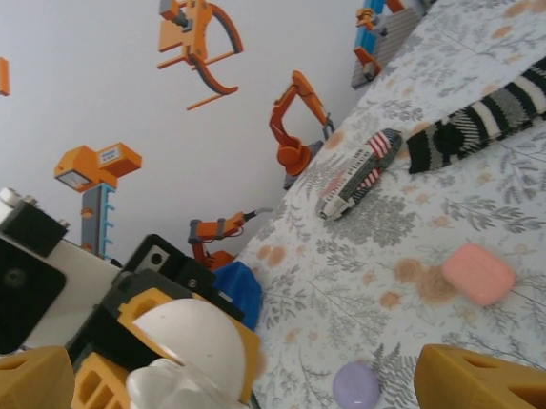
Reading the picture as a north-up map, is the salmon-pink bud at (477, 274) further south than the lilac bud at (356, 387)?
no

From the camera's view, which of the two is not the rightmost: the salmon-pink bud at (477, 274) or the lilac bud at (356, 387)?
the lilac bud

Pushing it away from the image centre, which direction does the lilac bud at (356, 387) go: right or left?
right

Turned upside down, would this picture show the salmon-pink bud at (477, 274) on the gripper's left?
yes

